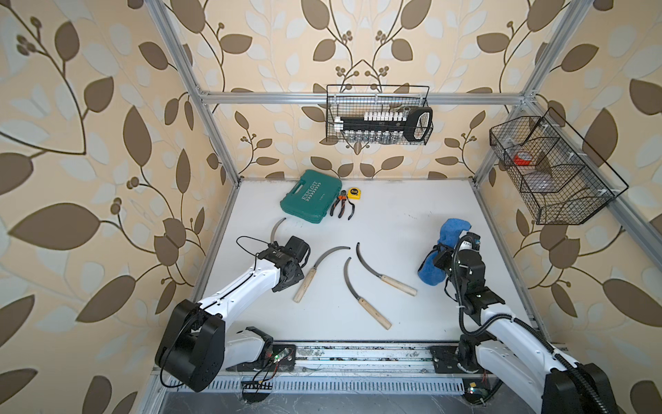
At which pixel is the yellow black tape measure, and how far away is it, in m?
(354, 193), 1.155 m
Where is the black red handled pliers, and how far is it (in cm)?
(342, 197), 114.4 cm
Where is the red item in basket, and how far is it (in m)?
(518, 160), 0.825 m
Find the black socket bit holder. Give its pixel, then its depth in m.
(414, 124), 0.850 m
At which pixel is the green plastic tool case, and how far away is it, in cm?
(313, 197), 109.3 cm
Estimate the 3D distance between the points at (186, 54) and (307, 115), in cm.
44.0
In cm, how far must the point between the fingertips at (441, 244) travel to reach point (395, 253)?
17.3
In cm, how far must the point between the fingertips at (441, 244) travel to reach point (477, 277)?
22.8
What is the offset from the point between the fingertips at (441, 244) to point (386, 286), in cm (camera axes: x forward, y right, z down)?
3.1, -18.0, 15.5
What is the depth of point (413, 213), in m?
1.106
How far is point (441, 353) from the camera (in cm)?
75.7
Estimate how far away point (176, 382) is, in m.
0.721
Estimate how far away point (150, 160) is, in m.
0.727
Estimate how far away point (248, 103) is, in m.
0.976
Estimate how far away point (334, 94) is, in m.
0.925
